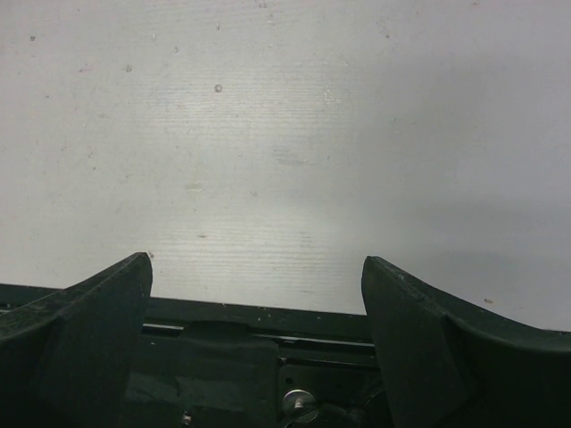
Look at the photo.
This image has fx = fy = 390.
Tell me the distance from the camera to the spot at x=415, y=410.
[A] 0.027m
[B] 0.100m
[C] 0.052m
B

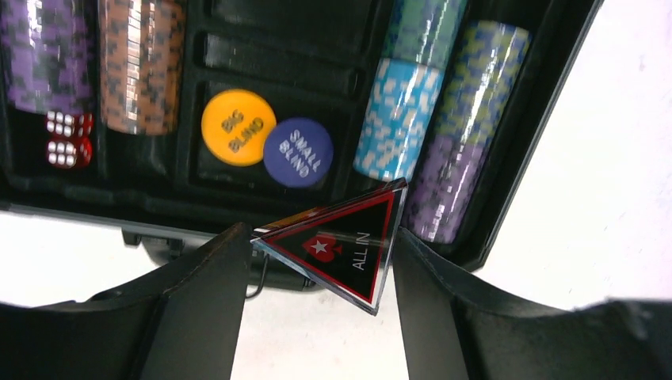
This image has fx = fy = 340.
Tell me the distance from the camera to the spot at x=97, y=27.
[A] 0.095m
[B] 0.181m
B

